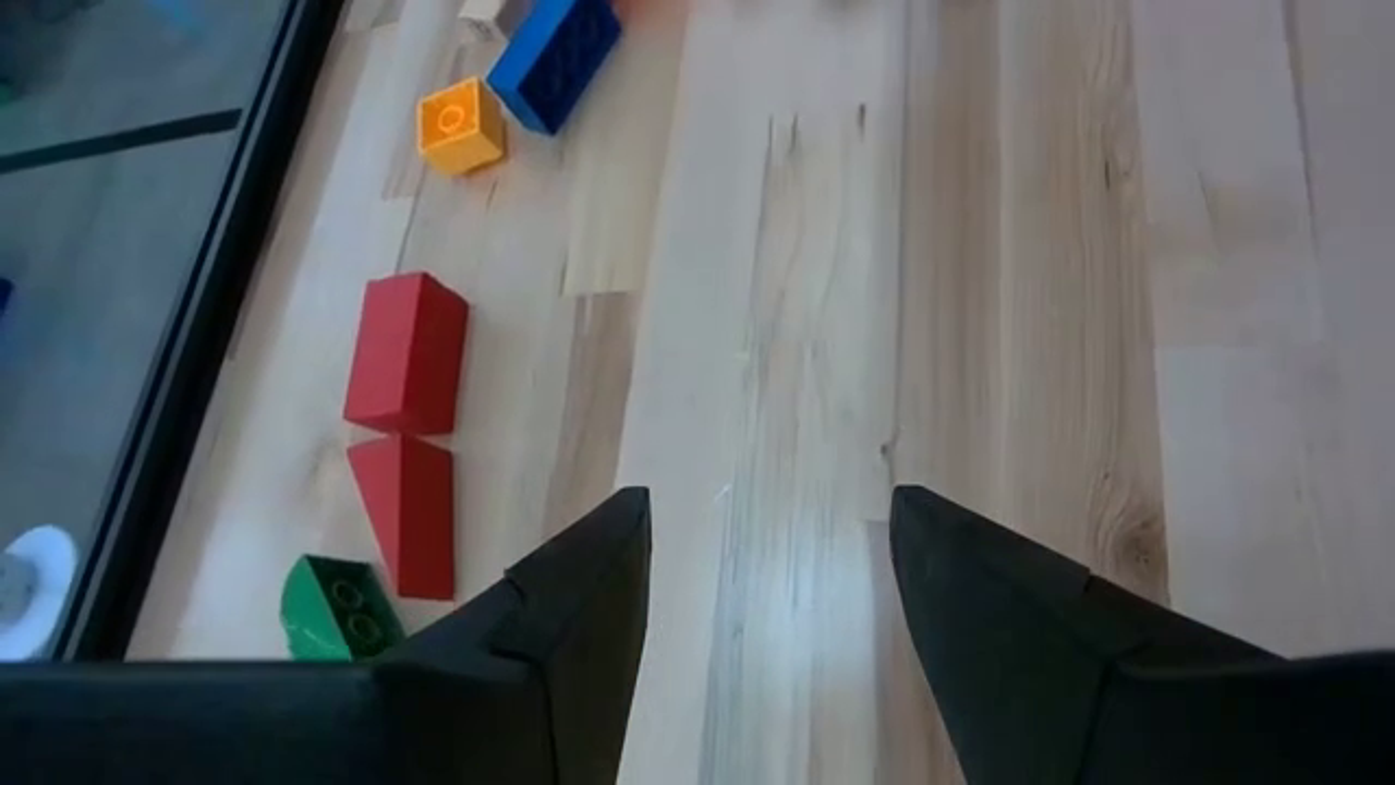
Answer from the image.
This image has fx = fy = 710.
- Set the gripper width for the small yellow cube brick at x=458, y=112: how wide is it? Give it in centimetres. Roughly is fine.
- around 4 centimetres
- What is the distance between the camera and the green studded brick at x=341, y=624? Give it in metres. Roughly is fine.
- around 0.25 metres
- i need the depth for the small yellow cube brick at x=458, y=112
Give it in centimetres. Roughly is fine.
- around 32 centimetres
